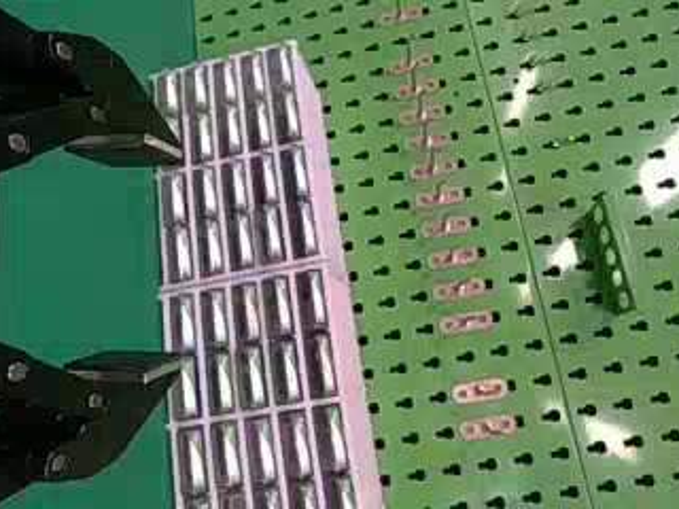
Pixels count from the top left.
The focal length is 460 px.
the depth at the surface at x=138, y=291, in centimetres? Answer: Somewhere near 57.2 cm.
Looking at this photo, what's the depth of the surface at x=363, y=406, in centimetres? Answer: It's 62.9 cm away.
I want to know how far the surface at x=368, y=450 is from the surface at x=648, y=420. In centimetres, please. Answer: Estimated: 38.2 cm.
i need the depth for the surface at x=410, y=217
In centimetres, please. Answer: Roughly 72.0 cm.
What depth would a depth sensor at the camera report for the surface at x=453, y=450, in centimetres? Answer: Close to 63.0 cm.
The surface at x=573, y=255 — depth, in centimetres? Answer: 65.4 cm from the camera.
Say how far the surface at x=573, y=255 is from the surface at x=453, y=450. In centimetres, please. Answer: 33.4 cm or so.
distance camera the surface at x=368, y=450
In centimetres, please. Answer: Depth: 60.4 cm.
